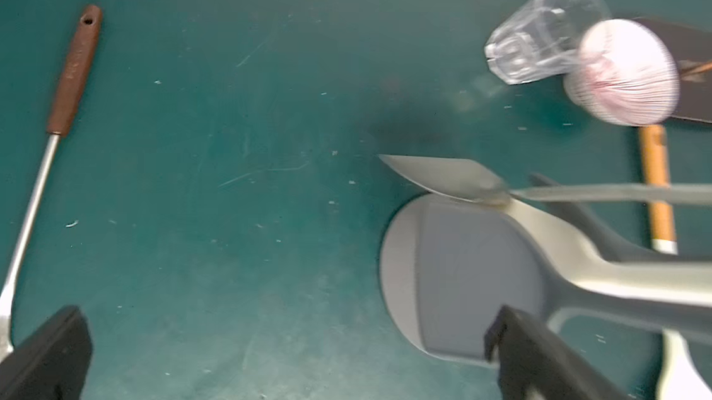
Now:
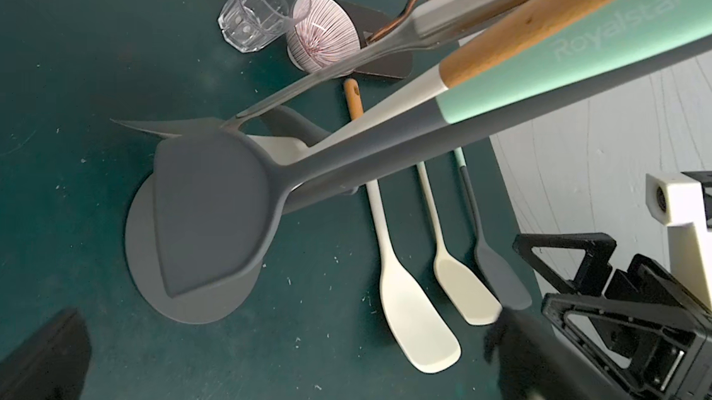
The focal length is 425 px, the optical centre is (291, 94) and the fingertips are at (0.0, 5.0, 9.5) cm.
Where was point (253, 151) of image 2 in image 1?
[529, 247]
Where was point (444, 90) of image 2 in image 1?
out of view
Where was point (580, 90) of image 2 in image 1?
out of view
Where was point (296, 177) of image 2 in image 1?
[582, 304]
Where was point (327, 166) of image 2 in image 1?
[631, 319]
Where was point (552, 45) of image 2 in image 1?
out of view
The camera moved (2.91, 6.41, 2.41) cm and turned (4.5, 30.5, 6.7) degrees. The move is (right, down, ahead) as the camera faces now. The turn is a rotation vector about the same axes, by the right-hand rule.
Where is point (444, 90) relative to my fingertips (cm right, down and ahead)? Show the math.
Match in image 1: out of view, so can't triangulate
Estimated depth ~ 17.5 cm
Right of the camera = (x - centre x) * depth / focal length = (444 - 291) * 17.5 / 425 = 6.3 cm
Down from the camera = (y - centre y) * depth / focal length = (90 - 94) * 17.5 / 425 = -0.2 cm
Offset = (right, down, depth) - fingertips = (6.3, -0.2, 17.5) - (0.0, 5.0, 9.5) = (6.3, -5.2, 8.0) cm
Between the fingers? no
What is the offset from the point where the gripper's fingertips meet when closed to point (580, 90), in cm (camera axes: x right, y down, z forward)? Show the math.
Match in image 1: out of view, so can't triangulate
Estimated depth ~ 14.2 cm
Right of the camera = (x - centre x) * depth / focal length = (580 - 291) * 14.2 / 425 = 9.7 cm
Down from the camera = (y - centre y) * depth / focal length = (90 - 94) * 14.2 / 425 = -0.1 cm
Offset = (right, down, depth) - fingertips = (9.7, -0.1, 14.2) - (0.0, 5.0, 9.5) = (9.7, -5.1, 4.7) cm
Between the fingers? no
